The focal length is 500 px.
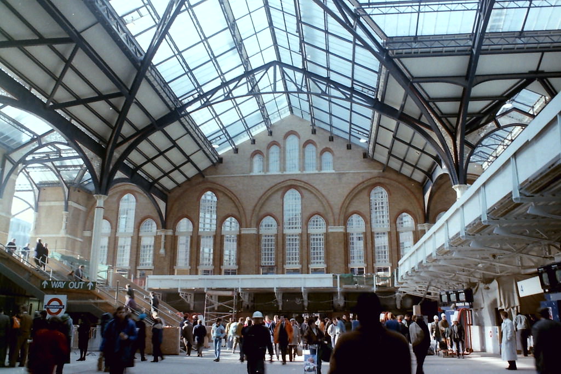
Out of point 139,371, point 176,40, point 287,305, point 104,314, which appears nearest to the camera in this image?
point 104,314

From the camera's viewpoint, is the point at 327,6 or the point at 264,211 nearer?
the point at 327,6

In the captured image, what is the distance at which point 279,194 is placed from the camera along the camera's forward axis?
34.9 m

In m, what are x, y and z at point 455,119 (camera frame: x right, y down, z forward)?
(7.40, -2.87, 21.25)

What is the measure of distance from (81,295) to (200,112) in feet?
42.2

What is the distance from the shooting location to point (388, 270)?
108 ft

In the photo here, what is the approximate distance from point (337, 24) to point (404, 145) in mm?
10368

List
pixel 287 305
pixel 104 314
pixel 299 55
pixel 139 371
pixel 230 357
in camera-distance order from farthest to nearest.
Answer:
pixel 287 305, pixel 299 55, pixel 230 357, pixel 139 371, pixel 104 314

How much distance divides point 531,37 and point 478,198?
327 inches

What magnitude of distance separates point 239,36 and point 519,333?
17.4 metres

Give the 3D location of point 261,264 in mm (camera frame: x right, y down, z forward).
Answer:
(-1311, 5244, 33906)

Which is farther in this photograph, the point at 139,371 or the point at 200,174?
the point at 200,174

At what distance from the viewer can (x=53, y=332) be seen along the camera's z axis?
6566 mm

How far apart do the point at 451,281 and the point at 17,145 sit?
23496 mm

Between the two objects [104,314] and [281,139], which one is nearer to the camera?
[104,314]

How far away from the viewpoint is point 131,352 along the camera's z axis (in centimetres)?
731

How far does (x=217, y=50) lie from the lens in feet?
79.7

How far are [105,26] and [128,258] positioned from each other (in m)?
20.8

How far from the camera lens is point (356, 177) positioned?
112ft

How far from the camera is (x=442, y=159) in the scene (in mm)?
21141

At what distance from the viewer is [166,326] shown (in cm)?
2069

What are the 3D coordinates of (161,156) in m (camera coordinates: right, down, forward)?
(-7.29, -1.85, 30.92)

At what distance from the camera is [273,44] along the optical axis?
26.9 m
